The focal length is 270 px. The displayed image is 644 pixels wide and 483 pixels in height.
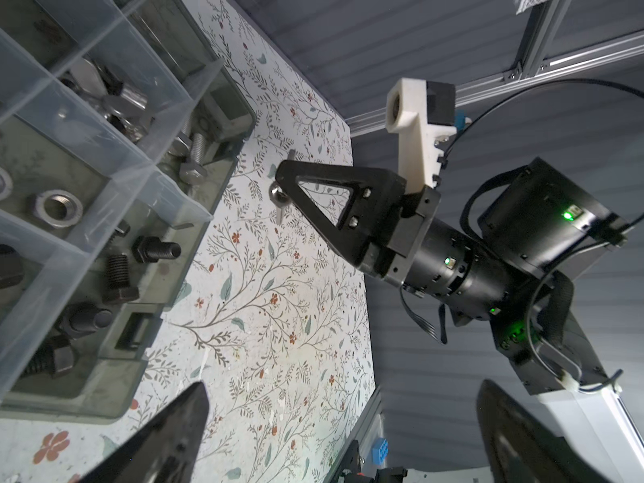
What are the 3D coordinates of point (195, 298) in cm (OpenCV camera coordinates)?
(-13.0, 5.6, 29.4)

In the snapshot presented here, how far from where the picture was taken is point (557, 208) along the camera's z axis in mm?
170

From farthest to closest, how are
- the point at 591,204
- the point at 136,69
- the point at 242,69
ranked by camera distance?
the point at 242,69 → the point at 136,69 → the point at 591,204

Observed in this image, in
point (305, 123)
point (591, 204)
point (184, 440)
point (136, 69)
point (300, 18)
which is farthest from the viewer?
point (305, 123)

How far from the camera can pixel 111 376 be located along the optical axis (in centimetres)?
20.2

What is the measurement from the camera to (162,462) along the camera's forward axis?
0.249 feet

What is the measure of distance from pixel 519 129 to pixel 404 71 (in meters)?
0.314

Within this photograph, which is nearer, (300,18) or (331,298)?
(300,18)

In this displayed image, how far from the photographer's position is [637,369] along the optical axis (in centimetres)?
52.9

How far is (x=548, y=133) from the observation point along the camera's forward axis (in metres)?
0.600

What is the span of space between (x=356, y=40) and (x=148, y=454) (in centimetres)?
61.3

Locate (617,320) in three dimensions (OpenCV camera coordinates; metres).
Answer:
(0.649, 0.162, 0.543)

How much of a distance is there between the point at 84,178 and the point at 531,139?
81.2 centimetres

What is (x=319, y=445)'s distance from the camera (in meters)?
0.473

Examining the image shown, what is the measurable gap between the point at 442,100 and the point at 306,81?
450 millimetres

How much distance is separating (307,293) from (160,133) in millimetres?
322

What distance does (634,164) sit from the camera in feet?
1.737

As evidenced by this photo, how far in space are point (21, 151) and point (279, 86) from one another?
0.364 metres

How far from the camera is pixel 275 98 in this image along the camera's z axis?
462 millimetres

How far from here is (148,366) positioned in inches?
9.74

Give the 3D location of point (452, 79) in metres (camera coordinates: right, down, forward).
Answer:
(0.322, -0.371, 0.641)

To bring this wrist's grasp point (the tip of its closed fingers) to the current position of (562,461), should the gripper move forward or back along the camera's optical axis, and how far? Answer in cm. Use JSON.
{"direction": "back", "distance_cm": 3.6}

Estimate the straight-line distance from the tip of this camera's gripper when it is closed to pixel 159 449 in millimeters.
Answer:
52

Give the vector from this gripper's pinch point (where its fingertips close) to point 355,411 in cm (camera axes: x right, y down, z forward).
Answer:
(7.3, 31.5, 52.7)

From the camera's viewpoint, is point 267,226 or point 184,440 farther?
point 267,226

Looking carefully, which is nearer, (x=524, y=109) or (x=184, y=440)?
(x=184, y=440)

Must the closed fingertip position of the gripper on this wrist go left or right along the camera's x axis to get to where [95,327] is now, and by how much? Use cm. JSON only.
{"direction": "left", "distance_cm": 15.2}
